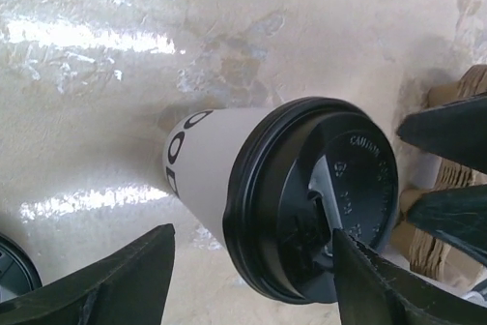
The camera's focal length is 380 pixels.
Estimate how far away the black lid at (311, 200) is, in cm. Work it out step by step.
Actual size ≈ 8.1 cm
Endpoints: (296, 302), (327, 99)
Size in pixels = √((327 - 296)² + (302 - 99)²) = 205 px
Distance from the camera = focal length × actual size / size in pixels = 380 × 8.1 / 205 = 15.0 cm
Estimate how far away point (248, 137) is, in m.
0.143
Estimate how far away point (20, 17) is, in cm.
17.7
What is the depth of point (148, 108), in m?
0.222
